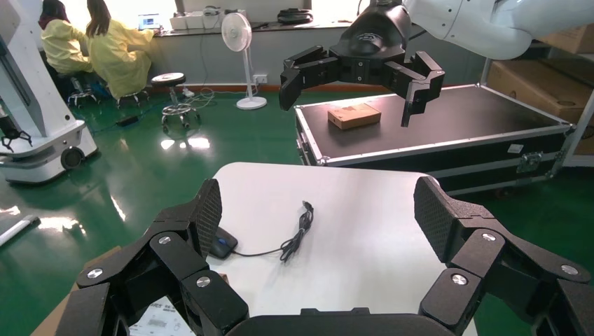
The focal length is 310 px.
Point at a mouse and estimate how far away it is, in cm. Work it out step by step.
Position in the image: (223, 245)
Edge pixels: (216, 257), (228, 233)
Size in pixels = √((228 - 216)² + (257 - 233)²) = 27 px
Actual size ≈ 5.5 cm
Depth = focal length · actual size / size in pixels = 310 · 5.5 / 27 = 63.1 cm
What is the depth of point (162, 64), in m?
3.684
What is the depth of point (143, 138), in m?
2.799
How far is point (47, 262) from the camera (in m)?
1.612
